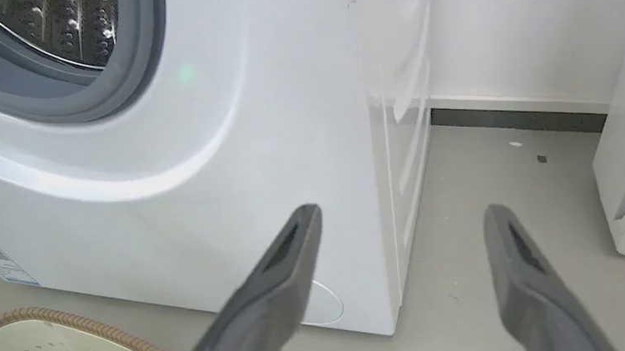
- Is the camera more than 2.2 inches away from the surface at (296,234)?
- yes
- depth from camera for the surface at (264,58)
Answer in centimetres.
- 29.1 centimetres
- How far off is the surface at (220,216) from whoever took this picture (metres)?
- 0.422 metres
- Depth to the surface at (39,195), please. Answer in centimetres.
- 49.4 centimetres
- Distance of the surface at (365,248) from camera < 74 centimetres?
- yes
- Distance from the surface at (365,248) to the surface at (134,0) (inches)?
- 10.6 inches
